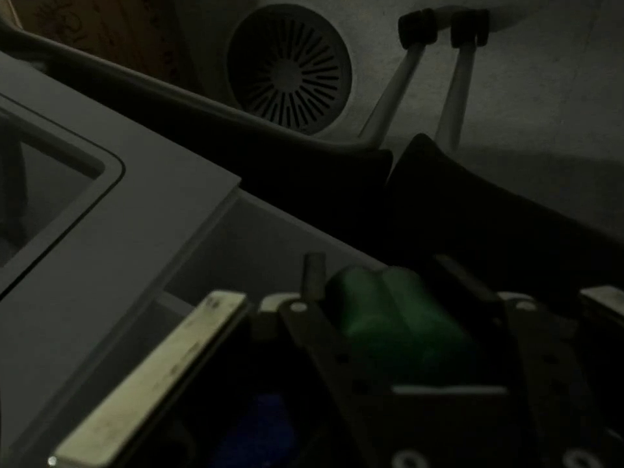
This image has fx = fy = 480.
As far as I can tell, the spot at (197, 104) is 380 millimeters from the camera.
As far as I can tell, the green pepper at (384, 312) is 135 millimeters from the camera.
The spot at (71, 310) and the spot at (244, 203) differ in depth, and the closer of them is the spot at (71, 310).
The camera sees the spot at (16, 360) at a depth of 203 millimeters.
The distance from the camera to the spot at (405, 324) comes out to 132 millimeters.
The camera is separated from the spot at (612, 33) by 696 millimeters.
